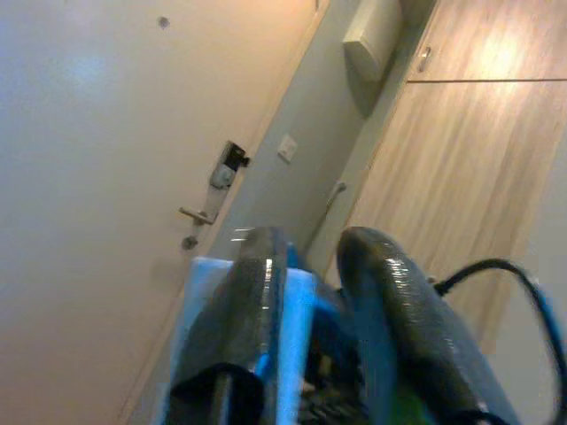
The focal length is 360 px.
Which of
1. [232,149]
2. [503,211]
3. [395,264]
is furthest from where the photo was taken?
[232,149]

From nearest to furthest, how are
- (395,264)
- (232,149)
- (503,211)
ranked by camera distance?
(395,264) < (503,211) < (232,149)

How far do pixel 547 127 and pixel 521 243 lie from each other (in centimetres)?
30.5

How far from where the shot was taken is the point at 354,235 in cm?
9.3

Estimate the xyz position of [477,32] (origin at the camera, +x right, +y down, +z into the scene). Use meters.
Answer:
(0.561, -0.522, 1.043)

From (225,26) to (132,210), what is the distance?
0.555 m

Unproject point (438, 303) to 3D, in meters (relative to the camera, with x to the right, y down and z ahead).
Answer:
(0.028, 0.017, 0.066)

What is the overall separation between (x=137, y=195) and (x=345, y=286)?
35.56 inches

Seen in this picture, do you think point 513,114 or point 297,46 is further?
point 297,46

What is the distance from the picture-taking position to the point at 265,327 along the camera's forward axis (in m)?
0.061

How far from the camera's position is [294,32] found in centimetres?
117.4

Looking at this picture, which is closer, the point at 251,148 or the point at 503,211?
the point at 503,211

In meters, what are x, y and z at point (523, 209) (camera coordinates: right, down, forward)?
(0.563, -0.005, 0.849)

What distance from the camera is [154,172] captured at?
93.0 centimetres

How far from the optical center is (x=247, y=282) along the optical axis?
69mm

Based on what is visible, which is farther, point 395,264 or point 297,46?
point 297,46

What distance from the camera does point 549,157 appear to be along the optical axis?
0.856 metres

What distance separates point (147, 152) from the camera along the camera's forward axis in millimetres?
905

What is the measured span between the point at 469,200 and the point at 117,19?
0.941m

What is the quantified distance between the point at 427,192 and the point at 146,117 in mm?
755

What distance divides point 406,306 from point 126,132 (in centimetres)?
91.4

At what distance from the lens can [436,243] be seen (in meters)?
0.924

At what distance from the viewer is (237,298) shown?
6.6 centimetres
